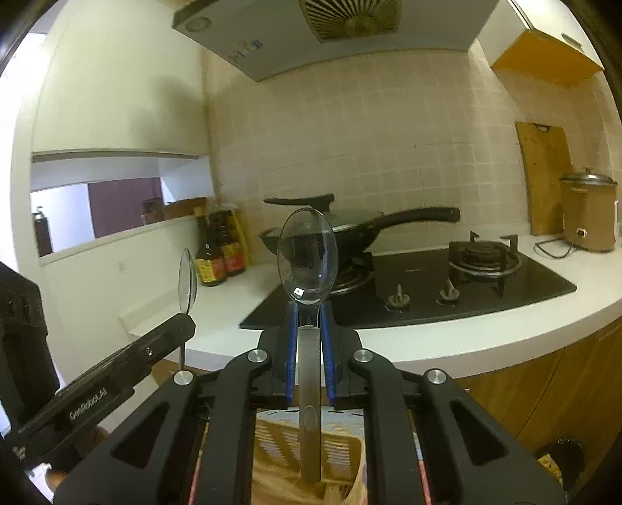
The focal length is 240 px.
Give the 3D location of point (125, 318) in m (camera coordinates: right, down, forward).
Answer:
(-0.494, 0.175, 0.483)

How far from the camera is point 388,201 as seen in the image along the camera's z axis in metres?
0.807

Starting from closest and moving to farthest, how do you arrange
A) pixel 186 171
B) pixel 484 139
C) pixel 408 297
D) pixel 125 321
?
pixel 408 297, pixel 125 321, pixel 484 139, pixel 186 171

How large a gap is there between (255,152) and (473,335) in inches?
36.34

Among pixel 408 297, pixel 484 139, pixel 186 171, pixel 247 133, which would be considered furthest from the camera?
pixel 186 171

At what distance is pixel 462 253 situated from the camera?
1.728 feet

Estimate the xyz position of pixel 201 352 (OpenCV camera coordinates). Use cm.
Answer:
(-20.2, 18.6, 38.8)

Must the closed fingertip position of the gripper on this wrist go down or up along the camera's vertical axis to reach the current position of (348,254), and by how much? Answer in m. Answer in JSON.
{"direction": "up", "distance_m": 0.033}

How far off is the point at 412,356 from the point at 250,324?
1.033 feet

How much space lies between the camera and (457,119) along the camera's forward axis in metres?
0.648

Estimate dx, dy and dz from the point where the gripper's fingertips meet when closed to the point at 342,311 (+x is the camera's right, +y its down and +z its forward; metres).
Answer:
(0.063, 0.078, 0.327)

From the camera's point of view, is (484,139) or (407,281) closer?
(407,281)

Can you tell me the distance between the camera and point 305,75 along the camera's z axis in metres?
0.747

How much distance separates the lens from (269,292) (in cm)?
63.7

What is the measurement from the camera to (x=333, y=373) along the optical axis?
0.241 feet

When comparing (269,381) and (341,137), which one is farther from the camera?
(341,137)

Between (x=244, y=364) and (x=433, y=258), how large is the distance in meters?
0.686

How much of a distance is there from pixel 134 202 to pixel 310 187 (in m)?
1.069

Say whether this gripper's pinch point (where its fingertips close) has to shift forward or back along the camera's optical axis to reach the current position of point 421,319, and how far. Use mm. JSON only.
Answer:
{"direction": "forward", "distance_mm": 231}

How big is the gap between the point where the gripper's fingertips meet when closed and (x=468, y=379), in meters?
0.338

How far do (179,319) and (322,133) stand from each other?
2.733ft

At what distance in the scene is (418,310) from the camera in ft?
1.274

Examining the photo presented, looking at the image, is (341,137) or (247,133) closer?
(341,137)

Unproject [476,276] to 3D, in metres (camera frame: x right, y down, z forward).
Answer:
(0.385, 0.054, 0.455)

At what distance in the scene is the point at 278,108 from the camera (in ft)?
2.660

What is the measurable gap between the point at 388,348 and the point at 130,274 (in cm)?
65.9

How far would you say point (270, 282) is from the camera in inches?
28.34
